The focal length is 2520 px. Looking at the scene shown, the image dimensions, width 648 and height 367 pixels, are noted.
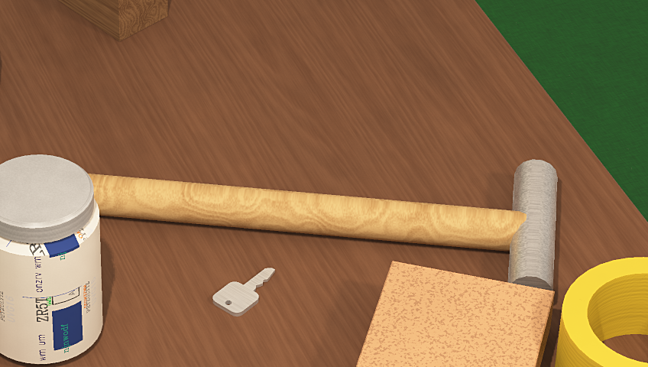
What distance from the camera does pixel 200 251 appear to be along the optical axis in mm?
1533

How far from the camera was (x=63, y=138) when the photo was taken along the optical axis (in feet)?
5.293

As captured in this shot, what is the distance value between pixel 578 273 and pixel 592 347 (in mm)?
126

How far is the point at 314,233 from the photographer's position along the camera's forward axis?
154.1 centimetres

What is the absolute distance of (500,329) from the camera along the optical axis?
1444 mm

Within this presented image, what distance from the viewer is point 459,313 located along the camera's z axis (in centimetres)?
145.4

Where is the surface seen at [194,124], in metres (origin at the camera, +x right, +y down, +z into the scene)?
(-0.084, -0.038, 1.629)

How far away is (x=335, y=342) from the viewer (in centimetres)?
147.5

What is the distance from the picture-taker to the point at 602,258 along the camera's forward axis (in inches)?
60.63

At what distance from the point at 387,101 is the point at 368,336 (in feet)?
0.852

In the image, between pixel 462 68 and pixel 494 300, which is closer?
pixel 494 300

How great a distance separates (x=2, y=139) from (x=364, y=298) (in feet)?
0.886

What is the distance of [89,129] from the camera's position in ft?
5.317

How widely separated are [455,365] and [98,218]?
0.217m

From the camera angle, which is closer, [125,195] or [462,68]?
[125,195]

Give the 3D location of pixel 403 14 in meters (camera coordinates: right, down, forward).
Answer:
(0.054, -0.116, 1.730)

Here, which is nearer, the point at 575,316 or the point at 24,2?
the point at 575,316
